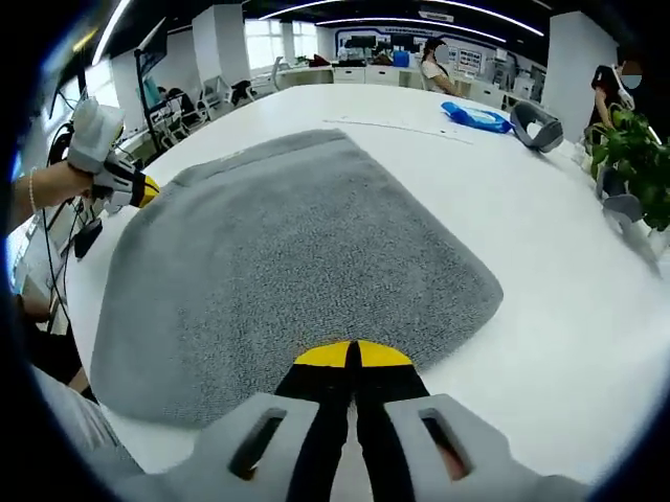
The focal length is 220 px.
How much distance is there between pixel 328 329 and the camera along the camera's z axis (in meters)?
0.12

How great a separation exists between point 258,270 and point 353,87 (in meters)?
0.86

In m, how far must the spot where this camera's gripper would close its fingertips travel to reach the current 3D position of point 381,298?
0.03

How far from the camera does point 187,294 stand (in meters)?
0.13

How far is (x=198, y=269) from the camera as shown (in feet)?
0.48

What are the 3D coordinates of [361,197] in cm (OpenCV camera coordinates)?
(1.3, -4.2, 19.2)

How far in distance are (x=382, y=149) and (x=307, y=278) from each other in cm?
23.5

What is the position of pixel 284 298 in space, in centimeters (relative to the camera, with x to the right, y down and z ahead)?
(-3.9, 3.4, 13.0)

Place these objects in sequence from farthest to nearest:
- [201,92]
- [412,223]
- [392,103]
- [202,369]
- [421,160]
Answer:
[201,92]
[392,103]
[421,160]
[412,223]
[202,369]

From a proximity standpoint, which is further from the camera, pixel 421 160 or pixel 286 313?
pixel 421 160

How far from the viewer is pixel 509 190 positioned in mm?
228

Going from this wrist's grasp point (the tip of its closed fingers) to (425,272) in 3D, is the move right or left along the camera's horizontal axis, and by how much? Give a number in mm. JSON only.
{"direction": "right", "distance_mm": 40}

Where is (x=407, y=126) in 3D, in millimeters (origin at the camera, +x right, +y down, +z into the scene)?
(117, -227, 370)

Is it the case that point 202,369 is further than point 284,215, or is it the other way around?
point 284,215

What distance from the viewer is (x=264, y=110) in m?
0.54

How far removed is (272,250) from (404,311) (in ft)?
0.33

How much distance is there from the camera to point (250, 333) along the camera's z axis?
0.376 ft

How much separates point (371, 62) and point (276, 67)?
57.33 inches

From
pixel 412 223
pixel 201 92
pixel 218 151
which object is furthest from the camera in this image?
pixel 201 92

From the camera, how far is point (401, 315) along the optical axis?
4.78 inches

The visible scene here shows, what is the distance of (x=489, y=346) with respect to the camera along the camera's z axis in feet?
0.37

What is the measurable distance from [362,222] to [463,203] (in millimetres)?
120

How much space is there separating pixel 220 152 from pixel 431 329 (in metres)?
0.43

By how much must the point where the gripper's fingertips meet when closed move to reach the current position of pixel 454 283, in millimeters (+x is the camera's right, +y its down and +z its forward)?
(59, -30, 3)

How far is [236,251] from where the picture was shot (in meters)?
0.16

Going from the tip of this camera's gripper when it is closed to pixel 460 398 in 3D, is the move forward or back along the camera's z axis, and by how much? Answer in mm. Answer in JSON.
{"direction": "back", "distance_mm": 34}

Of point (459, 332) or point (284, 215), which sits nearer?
point (459, 332)
